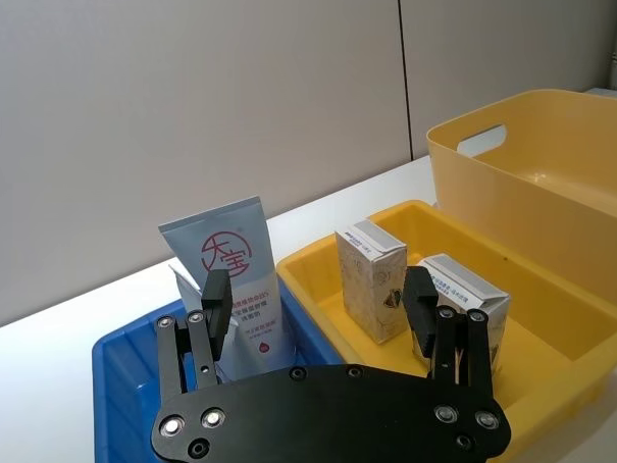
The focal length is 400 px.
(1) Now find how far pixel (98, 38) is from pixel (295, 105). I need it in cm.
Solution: 24.2 centimetres
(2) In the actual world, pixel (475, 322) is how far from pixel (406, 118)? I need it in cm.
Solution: 53.6 centimetres
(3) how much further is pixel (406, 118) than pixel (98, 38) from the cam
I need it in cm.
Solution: 22.6 centimetres
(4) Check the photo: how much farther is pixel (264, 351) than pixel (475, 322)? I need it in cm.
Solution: 15.1 centimetres
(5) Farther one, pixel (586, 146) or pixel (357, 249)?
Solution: pixel (586, 146)
